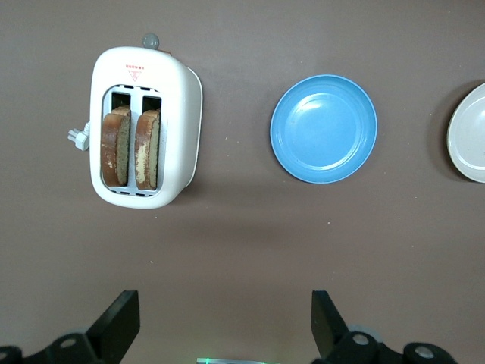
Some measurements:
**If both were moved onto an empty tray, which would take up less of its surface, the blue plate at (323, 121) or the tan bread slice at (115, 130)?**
The tan bread slice

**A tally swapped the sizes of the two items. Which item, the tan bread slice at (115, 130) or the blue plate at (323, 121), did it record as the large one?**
The tan bread slice

